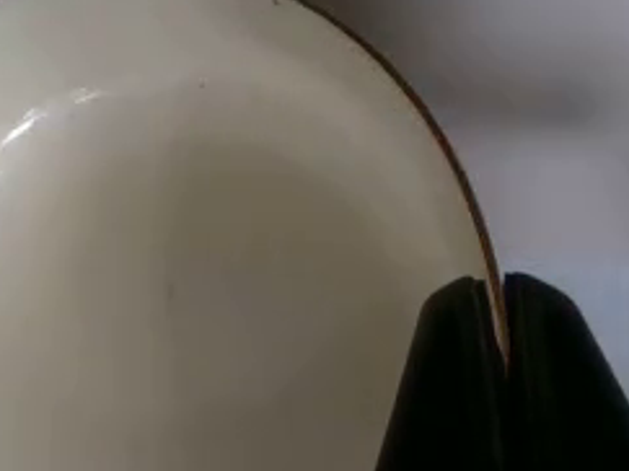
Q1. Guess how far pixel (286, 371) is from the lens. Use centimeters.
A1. 19cm

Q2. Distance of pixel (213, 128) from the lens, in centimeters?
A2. 20cm

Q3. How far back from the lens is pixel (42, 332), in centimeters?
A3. 20cm

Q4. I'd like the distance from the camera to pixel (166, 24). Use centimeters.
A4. 19cm

